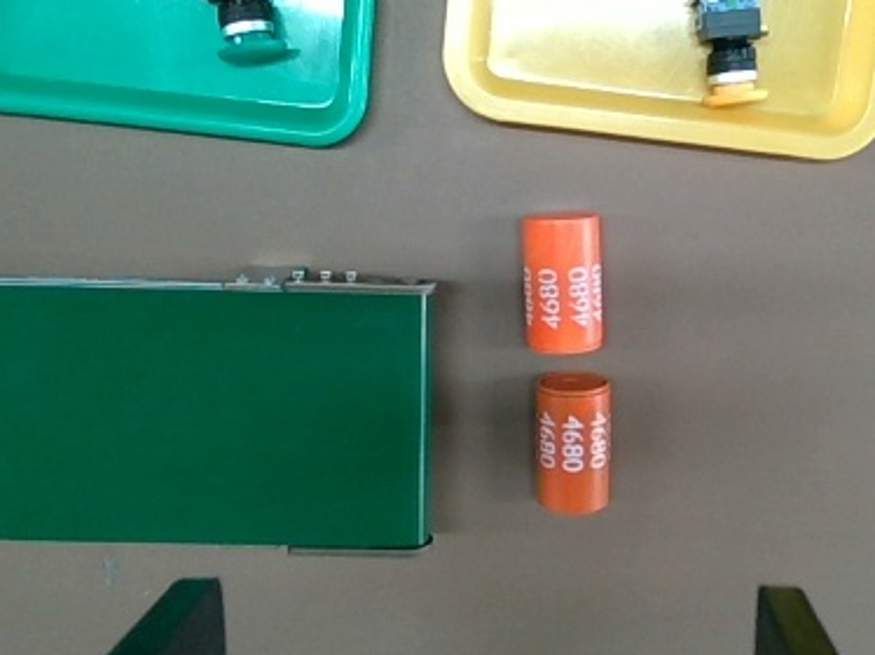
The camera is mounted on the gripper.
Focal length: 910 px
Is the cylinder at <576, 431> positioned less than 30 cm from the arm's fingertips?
No.
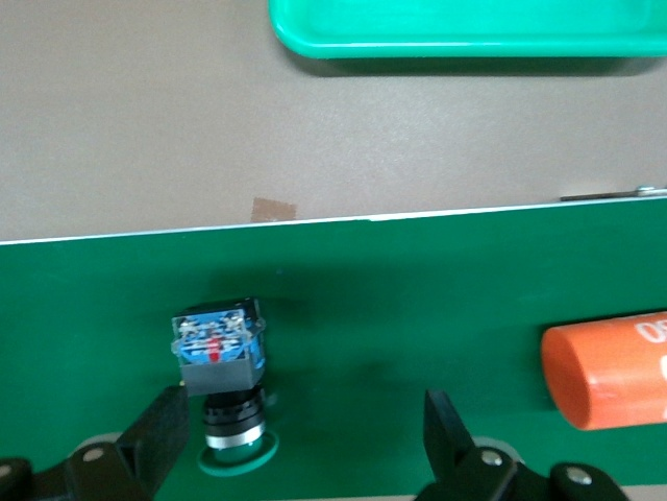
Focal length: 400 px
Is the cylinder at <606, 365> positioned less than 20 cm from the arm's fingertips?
Yes.
